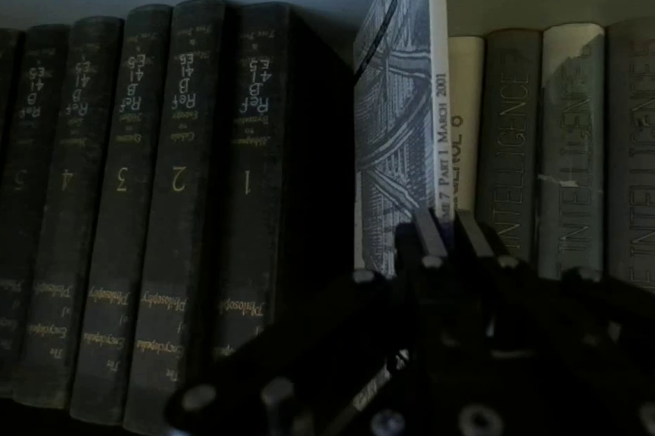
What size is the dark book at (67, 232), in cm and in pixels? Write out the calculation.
Real size ≈ 28.1 cm
Endpoints: (39, 406), (102, 16)
Size in pixels = sqrt((102 - 39)^2 + (406 - 16)^2) = 395 px
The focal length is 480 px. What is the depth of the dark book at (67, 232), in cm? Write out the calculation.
Distance = focal length * real size / size in pixels = 480 * 28.1 / 395 = 34.1 cm
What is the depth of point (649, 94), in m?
0.309
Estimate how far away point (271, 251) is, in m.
0.300
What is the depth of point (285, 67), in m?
0.323
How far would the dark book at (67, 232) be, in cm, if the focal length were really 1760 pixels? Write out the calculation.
Distance = focal length * real size / size in pixels = 1760 * 28.1 / 395 = 125.2 cm
